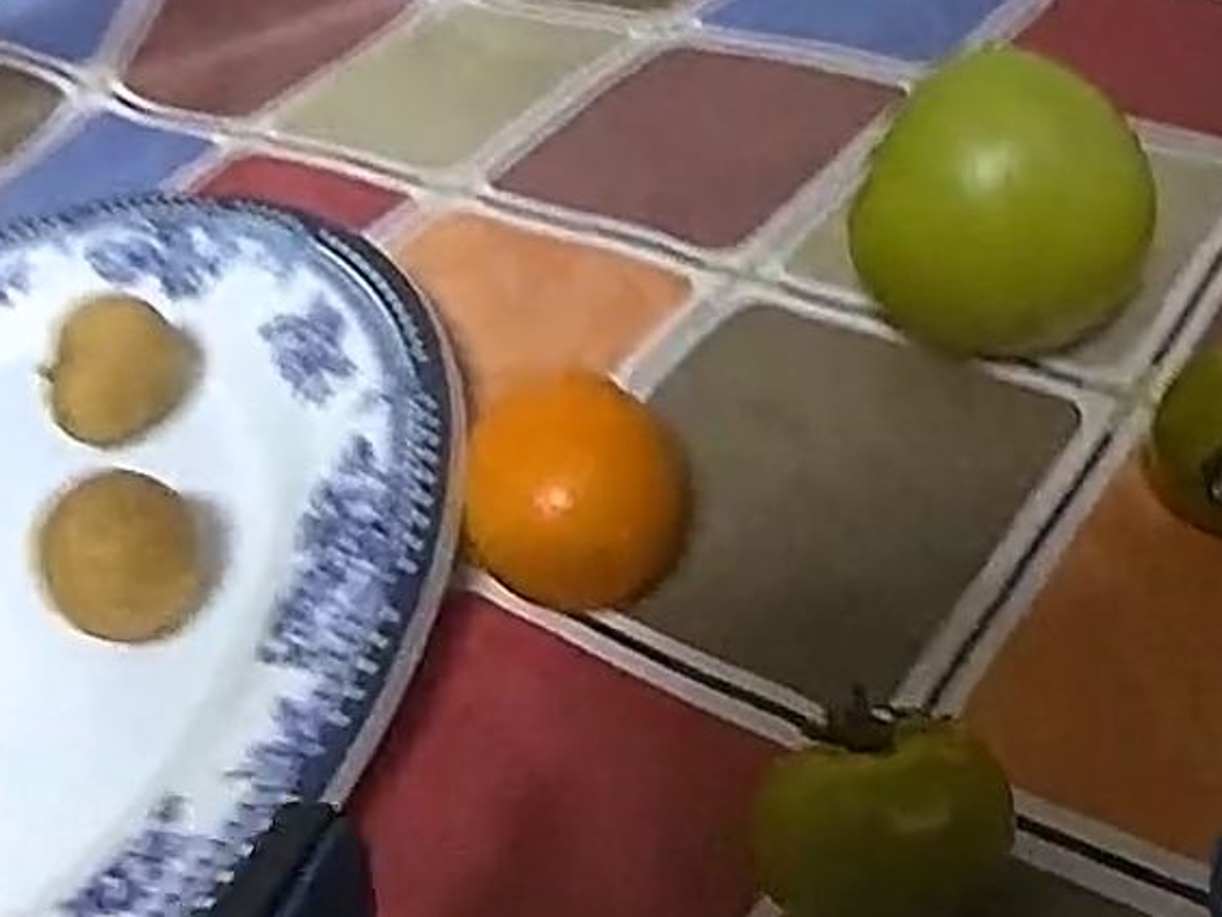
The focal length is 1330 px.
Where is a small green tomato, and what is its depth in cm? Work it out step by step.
Location: (885, 827)
Edges: (795, 746), (972, 915)
Span in the image = √((972 − 795)² + (915 − 746)²) = 245 px
Real span ≈ 2.8 cm
Distance = focal length × real span / span in the image = 1330 × 2.8 / 245 = 15.2 cm
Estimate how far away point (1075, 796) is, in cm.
16.4
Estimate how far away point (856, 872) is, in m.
0.140
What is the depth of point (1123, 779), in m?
0.165
